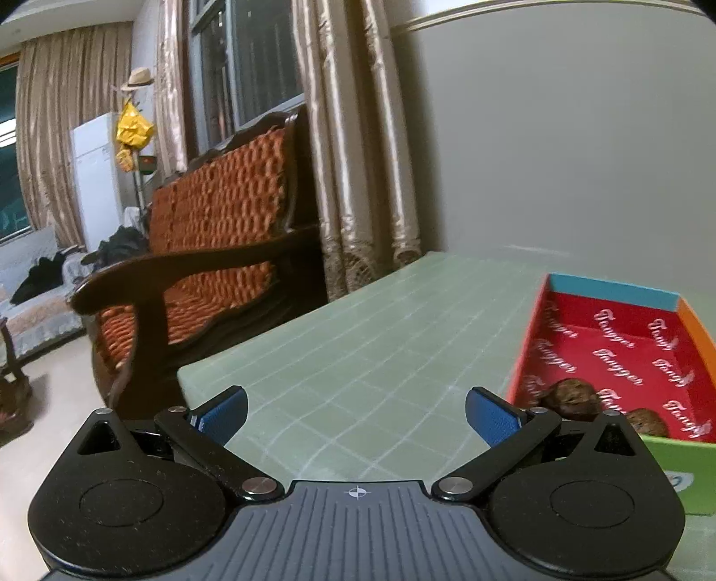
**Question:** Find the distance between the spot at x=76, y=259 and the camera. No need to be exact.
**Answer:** Around 1.87 m.

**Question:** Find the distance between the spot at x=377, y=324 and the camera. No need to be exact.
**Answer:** Around 0.40 m.

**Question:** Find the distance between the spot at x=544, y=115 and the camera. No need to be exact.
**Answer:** Around 0.49 m.

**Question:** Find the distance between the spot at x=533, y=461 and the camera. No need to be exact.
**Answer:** Around 0.08 m.

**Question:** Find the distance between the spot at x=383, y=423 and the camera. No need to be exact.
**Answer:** Around 0.24 m.

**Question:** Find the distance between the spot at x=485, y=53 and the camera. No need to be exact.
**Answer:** Around 0.51 m.

